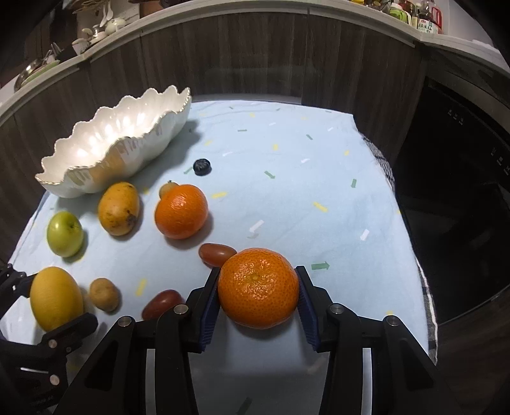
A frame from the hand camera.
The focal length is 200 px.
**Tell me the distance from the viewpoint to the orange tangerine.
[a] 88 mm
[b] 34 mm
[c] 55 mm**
[a] 88 mm

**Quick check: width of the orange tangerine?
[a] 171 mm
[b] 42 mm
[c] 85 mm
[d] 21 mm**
[b] 42 mm

